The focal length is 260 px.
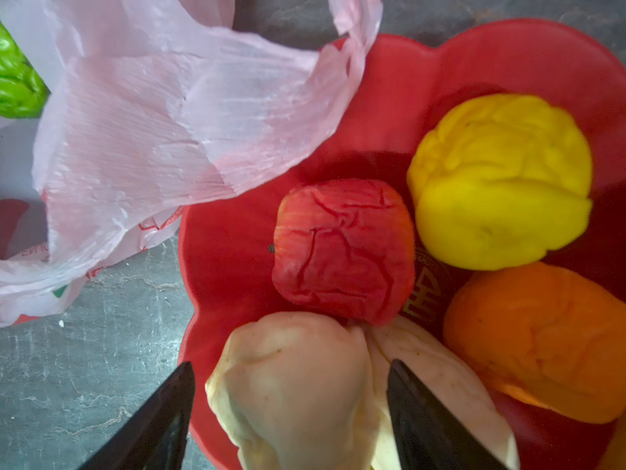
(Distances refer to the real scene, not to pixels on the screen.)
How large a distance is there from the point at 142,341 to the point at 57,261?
0.105 m

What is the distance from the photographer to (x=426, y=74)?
5.08 inches

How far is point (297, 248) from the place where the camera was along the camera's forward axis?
11.2 cm

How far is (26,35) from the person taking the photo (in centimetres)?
11.5

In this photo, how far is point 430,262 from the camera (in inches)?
6.66

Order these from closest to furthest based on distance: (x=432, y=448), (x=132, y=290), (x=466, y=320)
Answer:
(x=432, y=448), (x=466, y=320), (x=132, y=290)

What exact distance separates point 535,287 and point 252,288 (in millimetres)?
134

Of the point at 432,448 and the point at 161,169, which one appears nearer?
the point at 432,448

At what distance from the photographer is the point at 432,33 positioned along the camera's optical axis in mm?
173

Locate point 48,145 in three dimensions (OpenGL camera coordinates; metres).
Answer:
(-0.110, 0.035, -0.098)

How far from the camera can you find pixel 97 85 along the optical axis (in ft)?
0.307

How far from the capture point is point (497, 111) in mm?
114

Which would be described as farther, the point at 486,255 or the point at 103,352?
the point at 103,352

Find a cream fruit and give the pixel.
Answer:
[294, 406]

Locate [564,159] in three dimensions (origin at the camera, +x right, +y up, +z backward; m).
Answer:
(0.091, 0.026, -0.105)

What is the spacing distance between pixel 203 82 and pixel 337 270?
9.3 cm

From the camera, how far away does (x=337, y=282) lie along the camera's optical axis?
0.370 ft

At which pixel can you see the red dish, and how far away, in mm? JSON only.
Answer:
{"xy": [526, 44], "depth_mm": 124}

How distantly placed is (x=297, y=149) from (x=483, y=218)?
7.8cm
